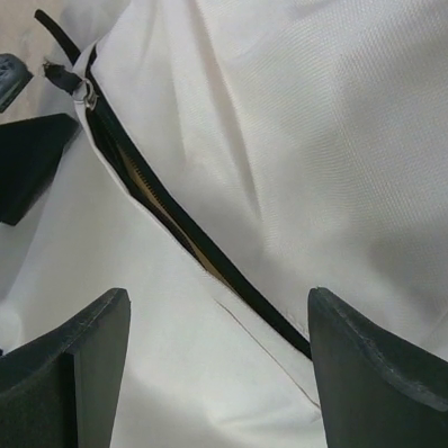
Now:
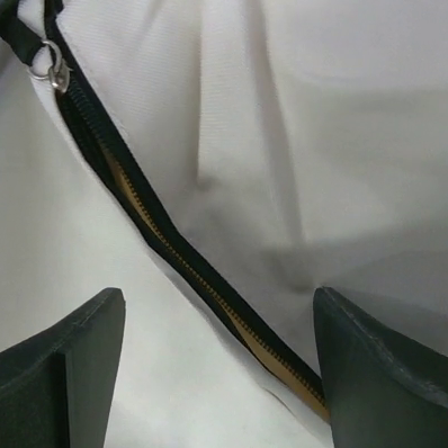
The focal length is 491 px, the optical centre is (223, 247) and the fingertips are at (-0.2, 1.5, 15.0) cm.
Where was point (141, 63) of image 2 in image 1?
[139, 87]
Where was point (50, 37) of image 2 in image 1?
[87, 78]
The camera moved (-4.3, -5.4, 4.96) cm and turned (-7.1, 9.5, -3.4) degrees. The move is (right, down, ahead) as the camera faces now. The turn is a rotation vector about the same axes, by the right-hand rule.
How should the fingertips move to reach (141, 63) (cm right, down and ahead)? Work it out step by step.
In image 1: (139, 87)
Lens distortion: small
With the camera's turn undone = (139, 87) rotated by (7.1, -9.5, 3.4) degrees = (58, 0)
Parallax in x = 58 - 141 = -83 px
Pixels from centre = 58 - 223 = -165 px
Depth = (focal length · move right - pixels from centre · move ahead) / parallax = (491 · (-4.3) - (-165) · 4.96) / (-83) = (-2111.3 - (-818.4)) / (-83) = -1292.9 / (-83) = 15.6 cm
Right of the camera = (x - centre x) · depth / focal length = (141 - 223) · 15.6 / 491 = -2.6 cm
Down from the camera = (y - centre y) · depth / focal length = (63 - 247) · 15.6 / 491 = -5.8 cm
Offset = (right, down, depth) - fingertips = (-2.6, -5.8, 15.6) - (-0.2, 1.5, 15.0) = (-2.4, -7.3, 0.6) cm
Between the fingers? no
